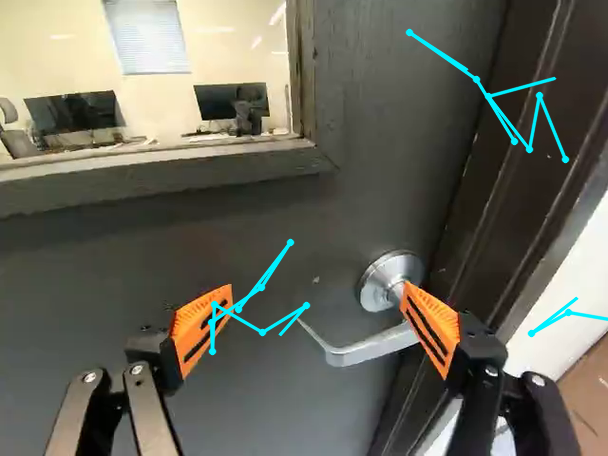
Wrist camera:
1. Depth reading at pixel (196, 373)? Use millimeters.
Approximately 241 mm.
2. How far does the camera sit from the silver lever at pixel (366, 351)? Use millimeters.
Approximately 202 mm.
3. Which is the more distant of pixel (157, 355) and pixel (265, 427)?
pixel (265, 427)
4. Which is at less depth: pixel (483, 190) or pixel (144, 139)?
Pixel (144, 139) is closer.
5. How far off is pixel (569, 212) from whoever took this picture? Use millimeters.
Close to 163 mm.
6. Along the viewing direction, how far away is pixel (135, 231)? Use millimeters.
Depth: 153 mm.
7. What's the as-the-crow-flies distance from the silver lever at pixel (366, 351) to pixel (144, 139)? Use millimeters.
The distance is about 234 mm.
